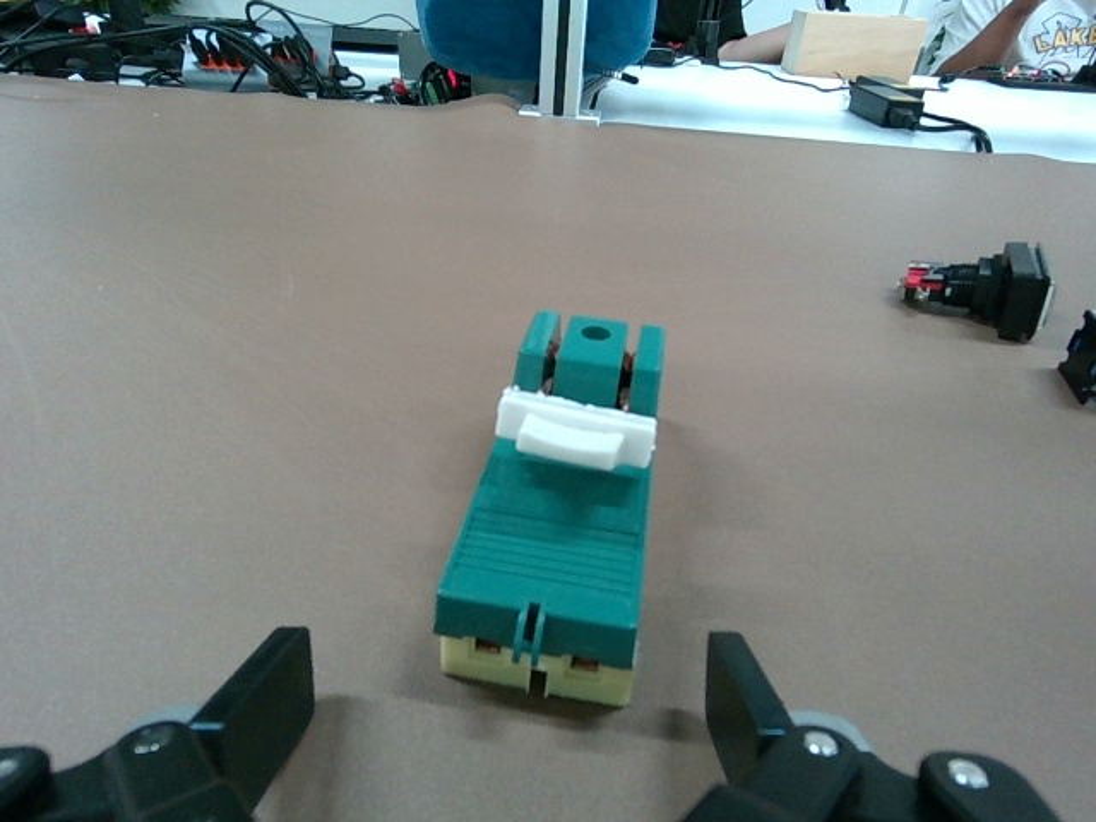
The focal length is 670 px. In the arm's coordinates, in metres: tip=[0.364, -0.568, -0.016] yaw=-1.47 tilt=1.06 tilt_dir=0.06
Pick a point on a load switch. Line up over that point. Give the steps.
Load switch: pixel (552, 512)
Spot straight below the gripper: (511, 669)
Offset right in the picture ≈ 0.008 m
Offset up in the picture ≈ 0.017 m
Picture right, in the arm's axes = (cos(yaw), sin(yaw)) = (cos(-1.47), sin(-1.47)) = (0.101, -0.995)
Picture up, in the arm's axes = (-sin(yaw), cos(yaw)) = (0.995, 0.101)
Move = offset right × picture right + offset up × picture up = 0.008 × (0.101, -0.995) + 0.017 × (0.995, 0.101) = (0.018, -0.006) m
Target = tip + move = (0.364, -0.568) + (0.018, -0.006) = (0.382, -0.574) m
Length of the move = √(0.018² + (-0.006)²) = 0.019 m
Lined up already (within 0.02 m)? 0.019 < 0.02, so yes
